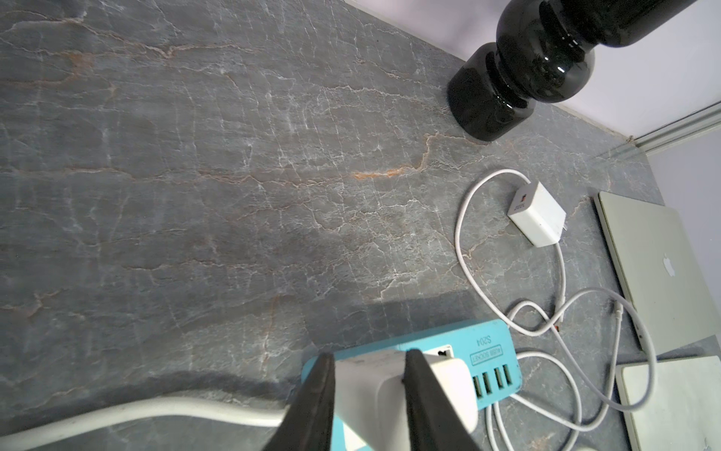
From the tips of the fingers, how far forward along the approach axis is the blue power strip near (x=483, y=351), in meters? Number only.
0.065
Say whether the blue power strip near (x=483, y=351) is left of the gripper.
no
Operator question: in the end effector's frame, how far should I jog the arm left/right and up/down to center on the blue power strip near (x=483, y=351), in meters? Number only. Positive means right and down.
0.089, 0.076
